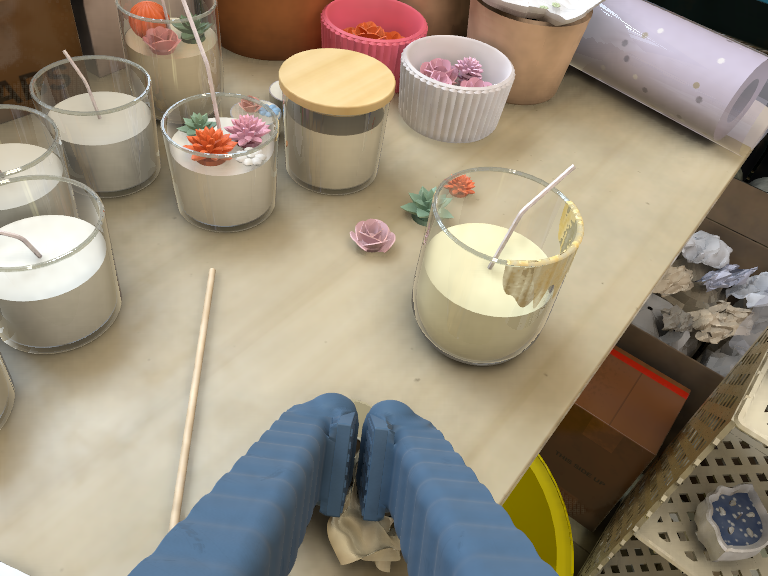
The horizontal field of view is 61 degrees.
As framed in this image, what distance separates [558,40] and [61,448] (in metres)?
0.459

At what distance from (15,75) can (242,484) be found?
1.361 ft

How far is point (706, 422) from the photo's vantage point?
2.505 ft

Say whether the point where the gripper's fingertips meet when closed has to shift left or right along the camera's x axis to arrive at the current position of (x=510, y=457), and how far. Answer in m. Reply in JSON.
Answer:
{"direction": "right", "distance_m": 0.076}

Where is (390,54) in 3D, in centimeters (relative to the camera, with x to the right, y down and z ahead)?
(0.5, -19.0, 52.8)

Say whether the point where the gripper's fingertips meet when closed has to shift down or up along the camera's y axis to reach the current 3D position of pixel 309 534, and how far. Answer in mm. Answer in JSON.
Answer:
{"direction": "down", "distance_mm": 36}

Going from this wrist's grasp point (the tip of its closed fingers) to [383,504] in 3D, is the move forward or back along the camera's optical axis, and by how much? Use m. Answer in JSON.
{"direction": "back", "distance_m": 0.033}

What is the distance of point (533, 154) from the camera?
0.522 metres

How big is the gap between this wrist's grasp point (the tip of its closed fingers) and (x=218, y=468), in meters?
0.068

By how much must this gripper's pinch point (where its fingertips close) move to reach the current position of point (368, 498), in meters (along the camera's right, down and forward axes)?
(0.006, 0.010, -0.034)

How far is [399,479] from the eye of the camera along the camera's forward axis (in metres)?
0.239

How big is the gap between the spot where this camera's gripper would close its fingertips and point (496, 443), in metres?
0.080

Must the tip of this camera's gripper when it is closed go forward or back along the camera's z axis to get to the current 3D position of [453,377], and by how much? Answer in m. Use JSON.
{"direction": "forward", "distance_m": 0.065}

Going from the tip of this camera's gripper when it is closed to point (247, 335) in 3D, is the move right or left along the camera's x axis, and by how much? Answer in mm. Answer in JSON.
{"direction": "left", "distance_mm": 64}

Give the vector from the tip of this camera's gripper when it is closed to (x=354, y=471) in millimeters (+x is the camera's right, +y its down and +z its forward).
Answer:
(-1, 9, 2)

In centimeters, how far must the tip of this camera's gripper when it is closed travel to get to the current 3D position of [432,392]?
7.0

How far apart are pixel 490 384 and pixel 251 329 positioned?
0.137 meters

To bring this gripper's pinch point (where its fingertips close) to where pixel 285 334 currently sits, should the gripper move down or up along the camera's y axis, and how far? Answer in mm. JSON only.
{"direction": "up", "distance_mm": 48}

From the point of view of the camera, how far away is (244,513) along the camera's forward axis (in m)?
0.151

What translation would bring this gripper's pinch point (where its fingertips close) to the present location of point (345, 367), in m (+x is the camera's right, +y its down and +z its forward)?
(-0.009, -0.031, 0.061)
